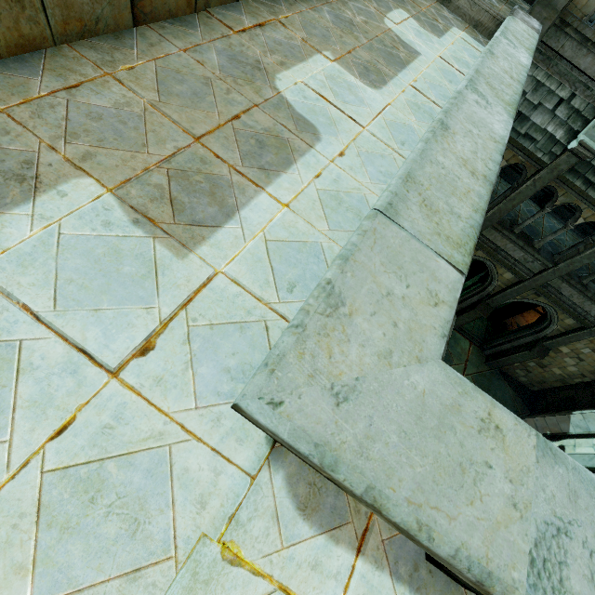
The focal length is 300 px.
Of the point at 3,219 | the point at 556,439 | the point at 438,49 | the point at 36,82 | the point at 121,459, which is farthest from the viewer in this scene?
the point at 556,439

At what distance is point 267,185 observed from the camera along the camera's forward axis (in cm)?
269

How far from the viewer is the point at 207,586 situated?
1400 mm

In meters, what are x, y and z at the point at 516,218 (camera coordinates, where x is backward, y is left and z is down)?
(-13.64, -10.04, -3.64)

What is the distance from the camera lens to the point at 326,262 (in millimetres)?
2504

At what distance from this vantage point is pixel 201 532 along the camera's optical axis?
4.89ft

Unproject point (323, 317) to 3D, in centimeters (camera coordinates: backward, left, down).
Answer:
(-157, -14, 11)

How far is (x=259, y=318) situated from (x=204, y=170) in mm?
1408

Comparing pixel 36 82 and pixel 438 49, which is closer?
pixel 36 82

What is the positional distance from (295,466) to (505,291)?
555 inches

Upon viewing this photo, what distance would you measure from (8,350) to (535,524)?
280 cm

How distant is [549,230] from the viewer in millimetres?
14188

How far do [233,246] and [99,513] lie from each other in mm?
1727

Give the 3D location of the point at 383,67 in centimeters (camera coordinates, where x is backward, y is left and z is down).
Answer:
(-461, -133, -356)

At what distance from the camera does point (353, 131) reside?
354 centimetres

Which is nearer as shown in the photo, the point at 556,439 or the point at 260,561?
the point at 260,561

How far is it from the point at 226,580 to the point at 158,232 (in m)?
2.05

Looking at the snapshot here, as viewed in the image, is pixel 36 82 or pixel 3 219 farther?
pixel 36 82

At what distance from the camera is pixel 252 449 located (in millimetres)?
1724

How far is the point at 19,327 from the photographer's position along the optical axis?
1623 millimetres

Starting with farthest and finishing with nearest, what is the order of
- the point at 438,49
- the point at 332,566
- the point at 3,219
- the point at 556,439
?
the point at 556,439
the point at 438,49
the point at 3,219
the point at 332,566

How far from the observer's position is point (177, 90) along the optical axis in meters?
2.82

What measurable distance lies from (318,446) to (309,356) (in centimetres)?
39
